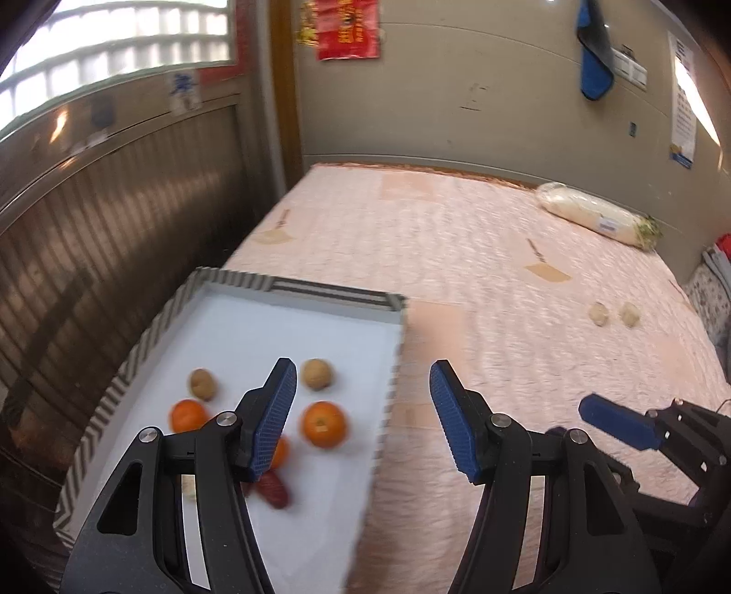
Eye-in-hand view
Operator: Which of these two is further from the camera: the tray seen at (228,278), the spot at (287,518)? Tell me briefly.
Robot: The farther one is the tray seen at (228,278).
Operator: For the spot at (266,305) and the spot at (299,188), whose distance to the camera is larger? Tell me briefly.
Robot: It would be the spot at (299,188).
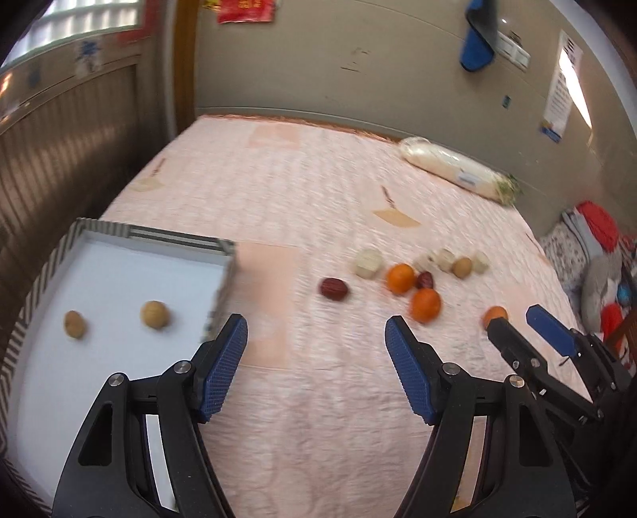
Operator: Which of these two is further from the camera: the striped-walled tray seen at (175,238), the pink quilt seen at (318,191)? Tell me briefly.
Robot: The farther one is the pink quilt.
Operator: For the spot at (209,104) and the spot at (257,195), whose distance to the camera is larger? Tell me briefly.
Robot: It would be the spot at (209,104).
